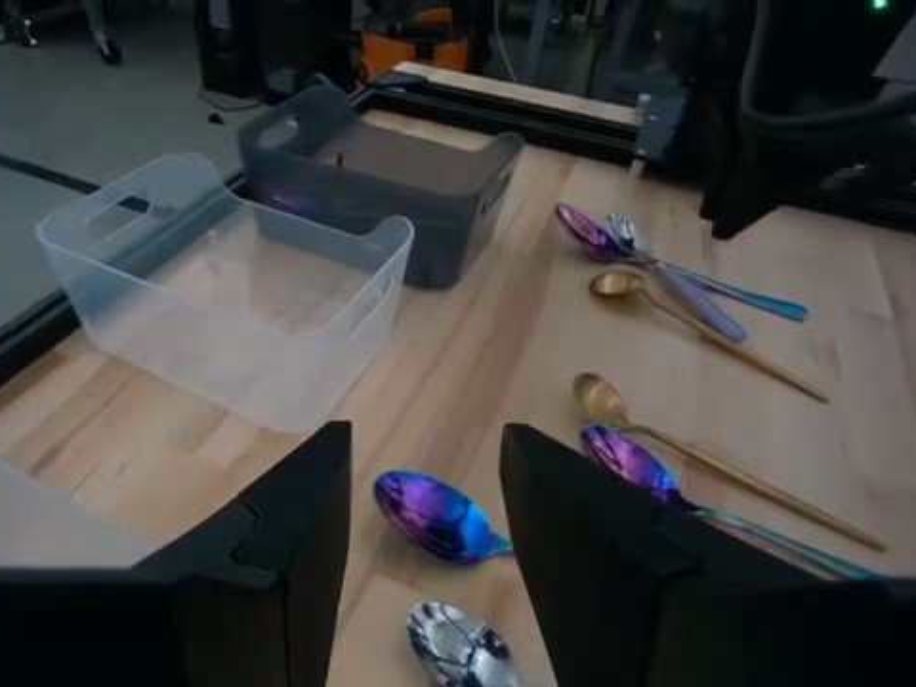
**Question:** Want the gold spoon at 598,399 closer to the image centre? Push it from which side, right or left?
**Answer:** Right

**Question:** If the gold spoon at 598,399 were stacked directly on top of the silver spoon at 458,645, which way would the gold spoon at 598,399 have to shift sideways in the image: right or left?
**Answer:** Left

